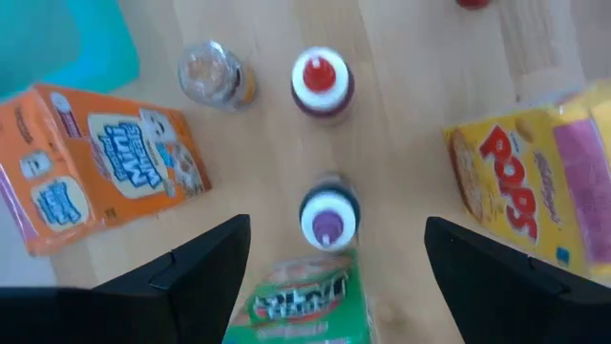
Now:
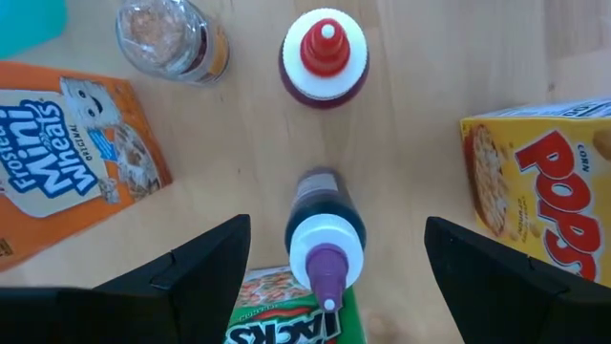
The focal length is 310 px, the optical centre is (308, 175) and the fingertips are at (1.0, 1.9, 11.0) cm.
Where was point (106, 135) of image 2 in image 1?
[167, 148]
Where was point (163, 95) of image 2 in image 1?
[208, 120]
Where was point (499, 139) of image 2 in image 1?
[468, 138]
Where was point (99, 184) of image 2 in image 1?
[163, 182]
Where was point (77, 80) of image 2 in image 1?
[149, 110]
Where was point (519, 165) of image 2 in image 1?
[482, 156]
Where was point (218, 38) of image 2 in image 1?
[248, 75]
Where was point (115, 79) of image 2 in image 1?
[172, 110]
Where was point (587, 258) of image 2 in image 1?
[531, 220]
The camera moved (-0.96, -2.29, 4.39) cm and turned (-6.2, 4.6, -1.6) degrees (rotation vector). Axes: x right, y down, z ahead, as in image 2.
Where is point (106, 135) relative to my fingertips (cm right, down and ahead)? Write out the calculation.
Same point in image 1: (167, 148)
Lens distortion: small
Without the rotation = (167, 148) rotated by (6.2, -4.6, 1.6) degrees = (134, 107)
Parallax in x = 134 − 106 = 28 px
Pixels from centre = 134 − 308 = -174 px
Depth = (focal length × move right − pixels from centre × move ahead) / parallax = (310 × (-0.96) − (-174) × 4.39) / 28 = (-297.6 − (-763.86)) / 28 = 466.26 / 28 = 16.7 cm
Right of the camera = (x − centre x) × depth / focal length = (106 − 308) × 16.7 / 310 = -10.9 cm
Down from the camera = (y − centre y) × depth / focal length = (135 − 175) × 16.7 / 310 = -2.2 cm
Offset = (right, down, depth) − fingertips = (-10.9, -2.2, 16.7) − (1.0, 1.9, 11.0) = (-11.9, -4.1, 5.7) cm
Would the fingertips close on that exact spot? no
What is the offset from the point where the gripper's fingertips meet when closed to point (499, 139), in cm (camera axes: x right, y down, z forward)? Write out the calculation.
Same point in image 1: (468, 138)
Lens distortion: small
Without the rotation = (468, 138) rotated by (6.2, -4.6, 1.6) degrees = (442, 110)
Parallax in x = 442 − 499 = -57 px
Pixels from centre = 442 − 308 = 134 px
Depth = (focal length × move right − pixels from centre × move ahead) / parallax = (310 × (-0.96) − 134 × 4.39) / (-57) = (-297.6 − 588.26) / (-57) = -885.86 / (-57) = 15.5 cm
Right of the camera = (x − centre x) × depth / focal length = (499 − 308) × 15.5 / 310 = 9.6 cm
Down from the camera = (y − centre y) × depth / focal length = (139 − 175) × 15.5 / 310 = -1.8 cm
Offset = (right, down, depth) − fingertips = (9.6, -1.8, 15.5) − (1.0, 1.9, 11.0) = (8.6, -3.7, 4.5) cm
Would the fingertips close on that exact spot? no
